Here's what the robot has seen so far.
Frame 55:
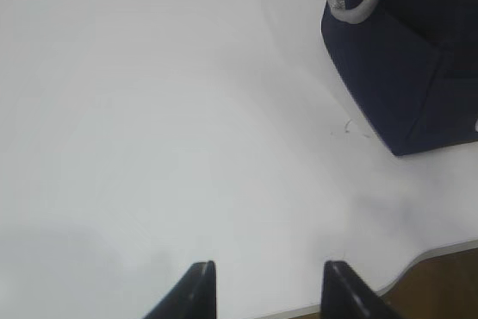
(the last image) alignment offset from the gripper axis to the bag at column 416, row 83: Right 0.12 meters, up 0.03 meters
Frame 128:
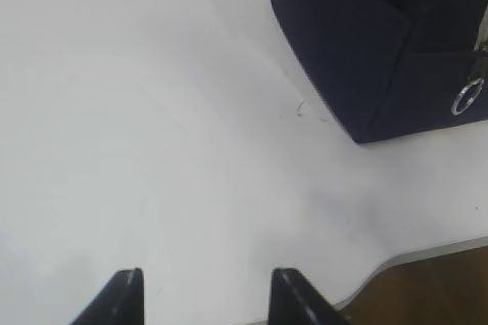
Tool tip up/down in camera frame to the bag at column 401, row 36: Up
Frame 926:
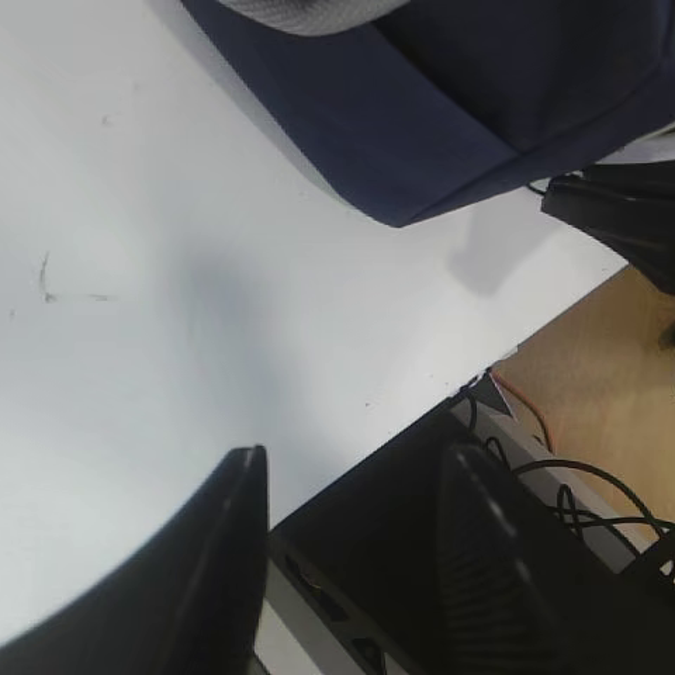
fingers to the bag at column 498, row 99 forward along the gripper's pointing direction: 0.12 meters
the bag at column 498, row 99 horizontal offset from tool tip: Right 0.04 meters
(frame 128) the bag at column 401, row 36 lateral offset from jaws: Right 0.13 meters
